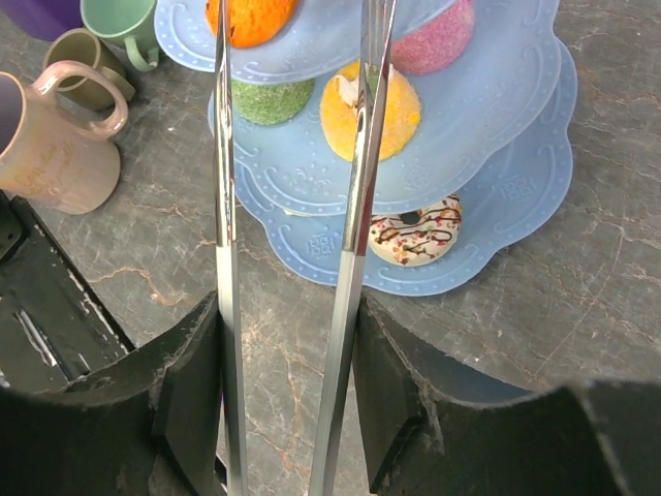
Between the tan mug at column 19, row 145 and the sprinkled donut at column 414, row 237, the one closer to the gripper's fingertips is the sprinkled donut.
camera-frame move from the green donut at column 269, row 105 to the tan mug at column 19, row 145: 19.1 cm to the left, 0.7 cm down and 6.6 cm forward
